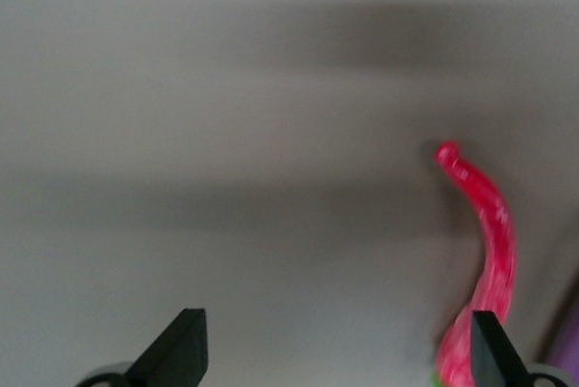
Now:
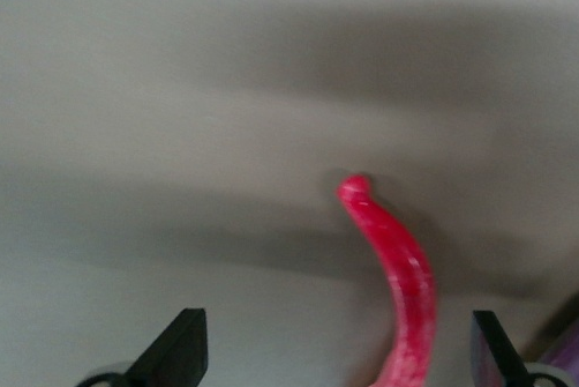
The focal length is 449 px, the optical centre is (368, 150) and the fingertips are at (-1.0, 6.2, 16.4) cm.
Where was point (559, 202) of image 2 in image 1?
out of view
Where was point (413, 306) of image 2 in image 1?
[499, 236]
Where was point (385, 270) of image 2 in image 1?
[477, 213]
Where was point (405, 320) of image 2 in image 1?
[493, 247]
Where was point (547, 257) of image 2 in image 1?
out of view
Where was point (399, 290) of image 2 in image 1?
[488, 226]
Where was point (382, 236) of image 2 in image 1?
[472, 187]
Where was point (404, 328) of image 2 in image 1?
[492, 254]
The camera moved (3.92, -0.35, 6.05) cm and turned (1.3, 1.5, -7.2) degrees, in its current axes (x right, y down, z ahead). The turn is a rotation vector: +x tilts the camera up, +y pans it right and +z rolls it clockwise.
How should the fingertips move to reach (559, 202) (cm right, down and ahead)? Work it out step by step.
Same point in image 1: out of view, so can't triangulate
Estimated depth ≈ 17.2 cm
Right of the camera = (x - centre x) × depth / focal length = (559 - 368) × 17.2 / 449 = 7.3 cm
Down from the camera = (y - centre y) × depth / focal length = (202 - 150) × 17.2 / 449 = 2.0 cm
From the fingertips = (right, down, depth) - fingertips = (7.3, 2.0, 17.2) - (-1.0, 6.2, 16.4) = (8.3, -4.2, 0.8) cm
Between the fingers? no
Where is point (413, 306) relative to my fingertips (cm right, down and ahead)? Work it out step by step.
Same point in image 1: (499, 236)
Lens distortion: small
Corrected for the turn = (499, 236) rotated by (-1.3, -1.5, 7.2) degrees = (475, 261)
Shift in x = 475 - 413 = 62 px
Pixels from centre = 475 - 368 = 107 px
Depth = (focal length × move right - pixels from centre × move ahead) / shift = (449 × 3.92 - 107 × 6.05) / 62 = (1760.08 - 647.35) / 62 = 1112.73 / 62 = 17.9 cm
Right of the camera = (x - centre x) × depth / focal length = (413 - 368) × 17.9 / 449 = 1.8 cm
Down from the camera = (y - centre y) × depth / focal length = (306 - 150) × 17.9 / 449 = 6.2 cm
From the fingertips = (right, down, depth) - fingertips = (1.8, 6.2, 17.9) - (-1.0, 6.2, 16.4) = (2.8, 0.0, 1.5) cm
Between the fingers? maybe
